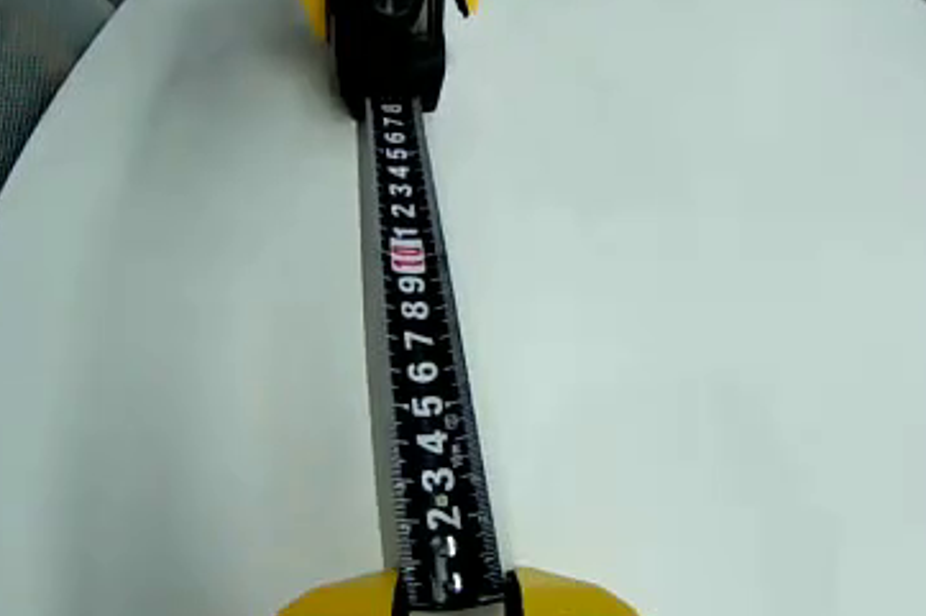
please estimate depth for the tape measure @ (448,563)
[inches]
4.5
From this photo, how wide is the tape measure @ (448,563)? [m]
0.023
